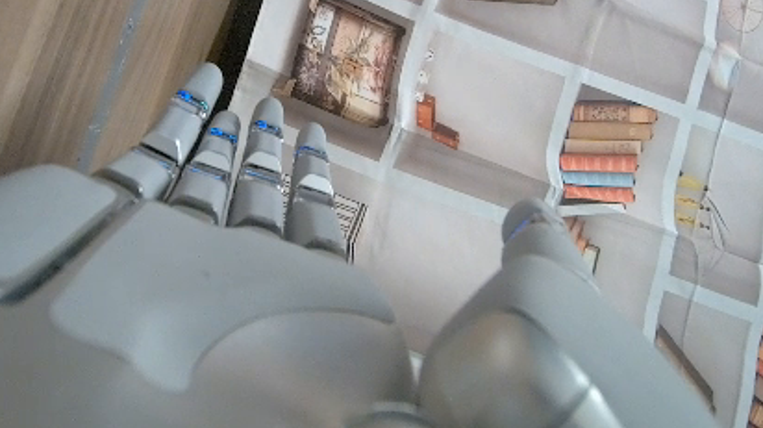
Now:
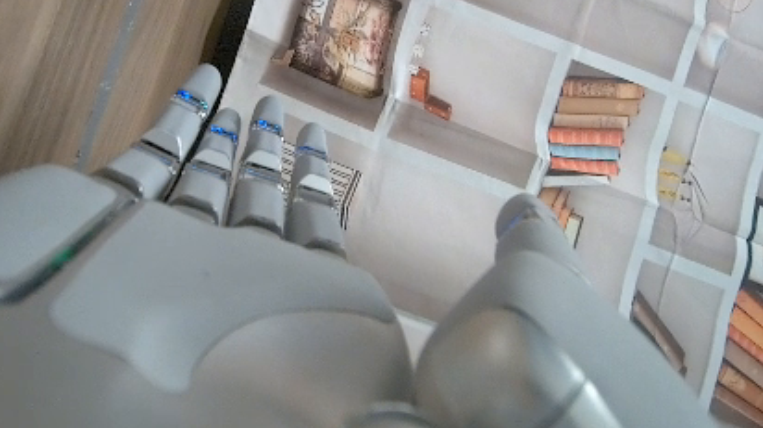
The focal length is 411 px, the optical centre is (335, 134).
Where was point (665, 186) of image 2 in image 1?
[683, 213]
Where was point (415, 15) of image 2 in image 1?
[419, 41]
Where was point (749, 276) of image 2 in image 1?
out of view
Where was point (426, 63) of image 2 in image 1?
[432, 90]
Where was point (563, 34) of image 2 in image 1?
[572, 57]
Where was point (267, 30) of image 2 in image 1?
[267, 59]
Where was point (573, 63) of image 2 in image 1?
[583, 87]
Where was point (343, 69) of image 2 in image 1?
[347, 98]
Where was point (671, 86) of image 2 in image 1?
[684, 109]
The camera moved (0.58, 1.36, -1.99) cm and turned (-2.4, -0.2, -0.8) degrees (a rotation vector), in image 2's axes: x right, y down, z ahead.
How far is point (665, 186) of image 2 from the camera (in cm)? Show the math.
Same point in image 1: (683, 213)
Lens distortion: small
Corrected for the turn = (683, 213) rotated by (2.4, 0.2, 0.8) degrees = (682, 200)
Shift in x = 682 − 665 = 17 px
Pixels from centre = 682 − 335 = 347 px
Depth = (focal length × move right − pixels from centre × move ahead) / shift = (411 × 0.58 − 347 × (-1.99)) / 17 = (238.38 − (-690.53)) / 17 = 928.91 / 17 = 54.6 cm
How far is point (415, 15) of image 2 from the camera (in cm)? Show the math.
Same point in image 1: (419, 41)
Lens distortion: small, but non-square pixels can throw off triangulation
Depth ≈ 52.0 cm
